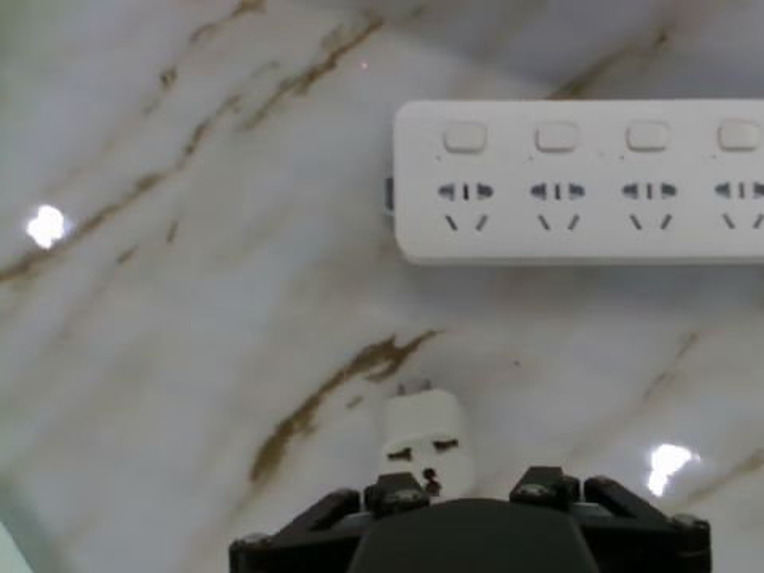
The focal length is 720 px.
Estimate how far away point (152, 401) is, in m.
0.340
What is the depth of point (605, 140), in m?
0.331
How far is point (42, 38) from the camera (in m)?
0.361
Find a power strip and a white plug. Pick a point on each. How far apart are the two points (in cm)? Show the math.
Power strip: at (682, 180), depth ≈ 32.9 cm
White plug: at (427, 443), depth ≈ 30.1 cm
Offset across the image ≈ 16.2 cm
Depth offset = 32.9 - 30.1 = 2.8 cm
Straight-line distance = sqrt(offset across the image^2 + depth offset^2) = sqrt(16.2^2 + 2.8^2) = 16.4 cm
